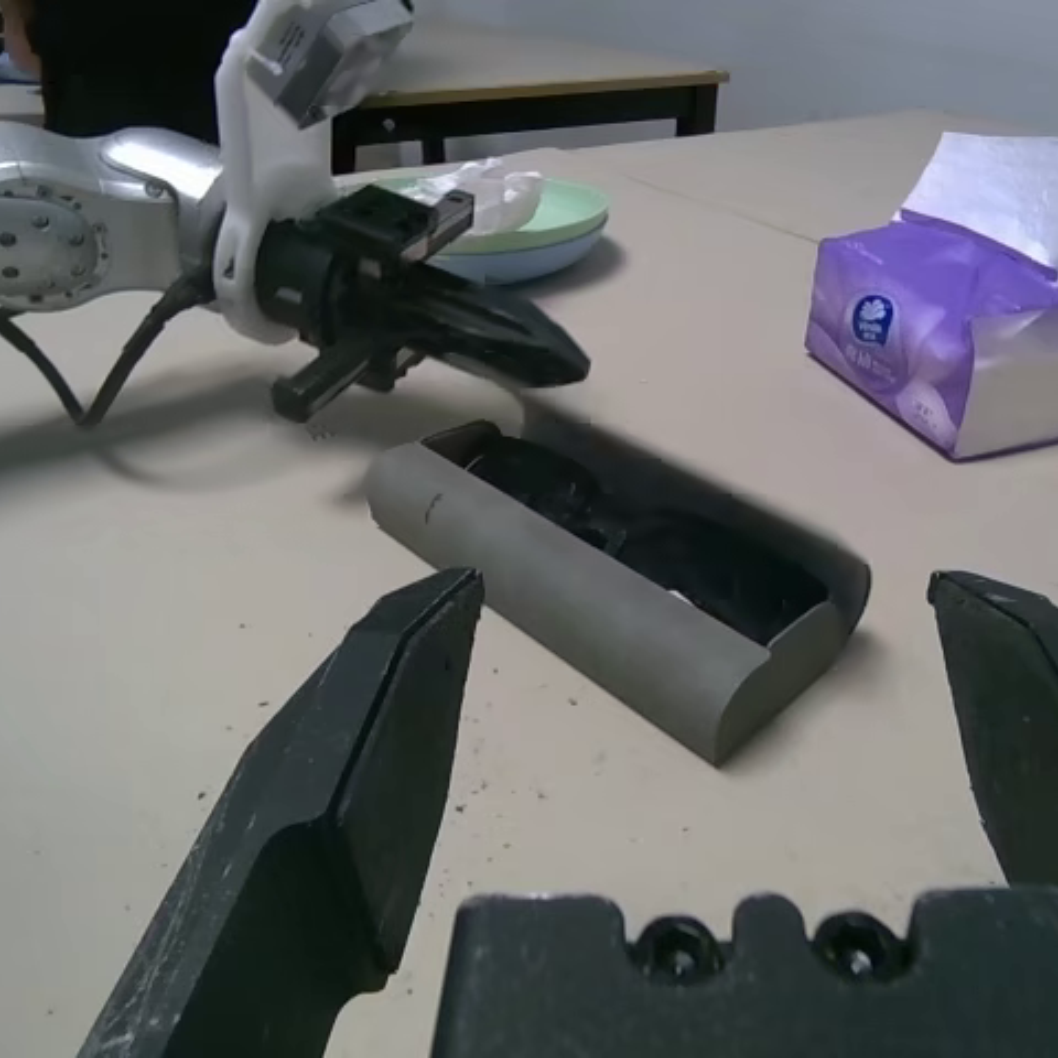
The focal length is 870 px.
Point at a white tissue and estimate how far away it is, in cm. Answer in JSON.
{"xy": [505, 197], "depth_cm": 45.1}
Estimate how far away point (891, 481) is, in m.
0.340
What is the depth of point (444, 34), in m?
1.777
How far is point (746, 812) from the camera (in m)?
0.211
